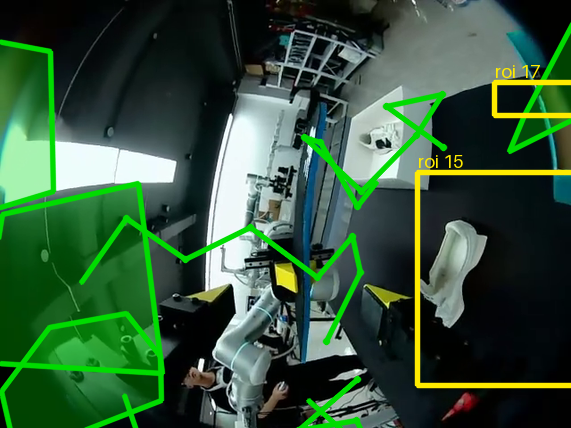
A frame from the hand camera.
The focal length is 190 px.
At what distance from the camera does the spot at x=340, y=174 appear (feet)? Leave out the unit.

4.0

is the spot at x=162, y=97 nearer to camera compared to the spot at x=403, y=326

No

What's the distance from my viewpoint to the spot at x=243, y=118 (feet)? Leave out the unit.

13.9

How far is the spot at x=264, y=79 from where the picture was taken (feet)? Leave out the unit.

12.8

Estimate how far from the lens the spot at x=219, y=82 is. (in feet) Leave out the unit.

11.9

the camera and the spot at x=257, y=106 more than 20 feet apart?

No

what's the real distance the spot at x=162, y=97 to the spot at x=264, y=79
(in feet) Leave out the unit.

9.2

